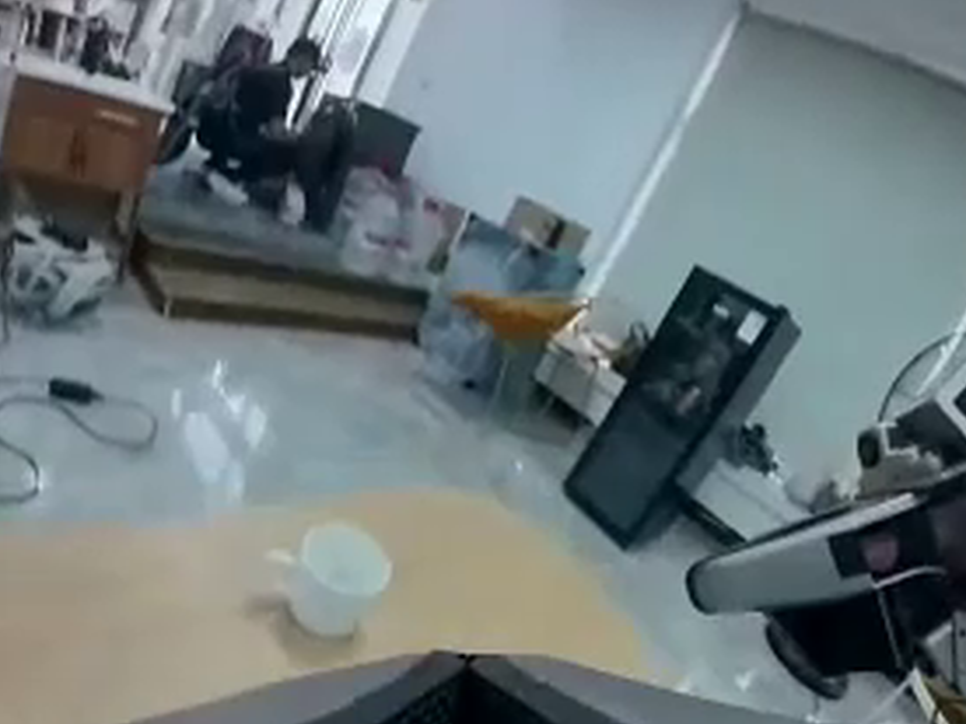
The width across the white cup at x=337, y=571 works out to 12 cm.
Relative to the camera, the white cup at x=337, y=571 sits at a depth of 57 cm.
